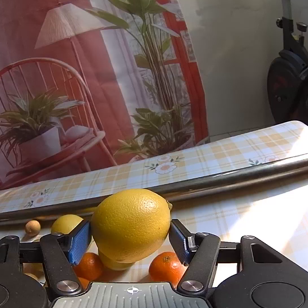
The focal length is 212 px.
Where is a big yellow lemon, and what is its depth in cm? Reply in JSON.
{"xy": [131, 224], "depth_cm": 11.8}
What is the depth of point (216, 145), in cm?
38.9
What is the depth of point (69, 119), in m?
0.664
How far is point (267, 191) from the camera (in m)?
0.244
